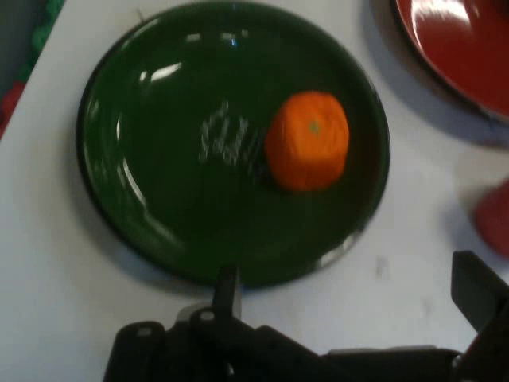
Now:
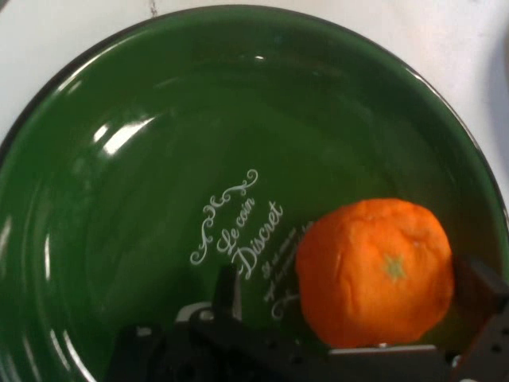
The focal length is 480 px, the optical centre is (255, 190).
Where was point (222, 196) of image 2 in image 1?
[209, 119]
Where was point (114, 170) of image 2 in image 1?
[141, 115]
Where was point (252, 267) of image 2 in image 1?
[236, 156]
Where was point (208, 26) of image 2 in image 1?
[178, 18]
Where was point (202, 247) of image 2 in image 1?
[204, 150]
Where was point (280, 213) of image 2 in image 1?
[246, 121]
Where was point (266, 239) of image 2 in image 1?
[241, 139]
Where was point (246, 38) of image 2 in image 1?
[202, 21]
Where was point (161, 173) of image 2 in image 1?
[169, 112]
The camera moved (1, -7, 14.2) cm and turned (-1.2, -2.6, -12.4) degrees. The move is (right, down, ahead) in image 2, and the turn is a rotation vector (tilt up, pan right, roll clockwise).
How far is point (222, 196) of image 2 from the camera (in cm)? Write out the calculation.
Match in image 1: (209, 119)
Lens distortion: small
With the camera's turn undone = (209, 119) rotated by (1.2, 2.6, 12.4) degrees = (248, 103)
Disparity in y = 103 − 196 = -93 px
Pixels from centre = 103 − 190 = -87 px
Depth = (focal length × move down − pixels from centre × move ahead) ÷ disparity = (480 × (-7) − (-87) × 14.2) ÷ (-93) = (-3360 − (-1235.4)) ÷ (-93) = -2124.6 ÷ (-93) = 22.8 cm
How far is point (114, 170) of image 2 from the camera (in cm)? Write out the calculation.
Match in image 1: (141, 115)
Lens distortion: small
With the camera's turn undone = (141, 115) rotated by (1.2, 2.6, 12.4) degrees = (183, 85)
Disparity in y = 85 − 170 = -85 px
Pixels from centre = 85 − 190 = -105 px
Depth = (focal length × move down − pixels from centre × move ahead) ÷ disparity = (480 × (-7) − (-105) × 14.2) ÷ (-85) = (-3360 − (-1491)) ÷ (-85) = -1869 ÷ (-85) = 22.0 cm
